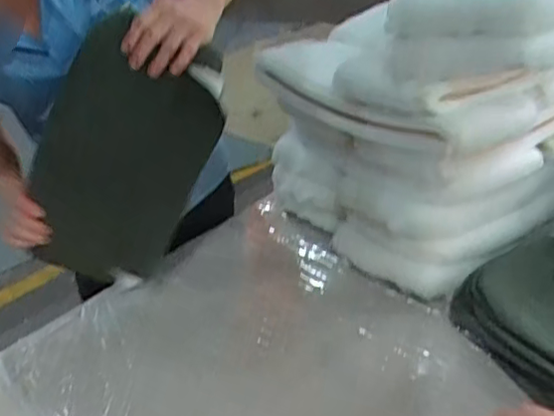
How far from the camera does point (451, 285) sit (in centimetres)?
95.0

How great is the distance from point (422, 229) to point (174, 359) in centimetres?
42.3

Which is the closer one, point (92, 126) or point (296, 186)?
point (92, 126)

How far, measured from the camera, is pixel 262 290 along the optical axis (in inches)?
41.71

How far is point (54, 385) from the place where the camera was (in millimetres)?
910

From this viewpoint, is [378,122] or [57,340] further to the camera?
[57,340]

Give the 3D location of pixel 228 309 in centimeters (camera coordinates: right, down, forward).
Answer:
(-8.2, 17.0, 103.3)

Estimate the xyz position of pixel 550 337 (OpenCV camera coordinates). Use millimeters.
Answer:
(355, 168, 802)

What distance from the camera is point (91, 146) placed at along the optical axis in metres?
0.962

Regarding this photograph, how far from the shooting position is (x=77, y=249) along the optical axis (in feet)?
3.794

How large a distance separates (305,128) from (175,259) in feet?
1.121

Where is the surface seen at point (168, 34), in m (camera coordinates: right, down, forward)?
(-0.150, -0.240, 0.844)

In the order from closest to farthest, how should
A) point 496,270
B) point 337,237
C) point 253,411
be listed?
point 253,411 → point 496,270 → point 337,237

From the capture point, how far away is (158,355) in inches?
36.91

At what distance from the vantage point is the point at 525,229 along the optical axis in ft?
3.230

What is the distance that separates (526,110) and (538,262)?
0.712 ft

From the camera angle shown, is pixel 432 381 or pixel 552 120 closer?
pixel 432 381

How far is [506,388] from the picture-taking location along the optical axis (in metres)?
0.810

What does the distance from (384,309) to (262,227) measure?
1.218ft

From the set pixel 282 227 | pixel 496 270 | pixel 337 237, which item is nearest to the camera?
pixel 496 270

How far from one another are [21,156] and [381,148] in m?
0.671

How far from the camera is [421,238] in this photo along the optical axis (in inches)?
36.68

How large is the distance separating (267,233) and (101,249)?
31.5 centimetres
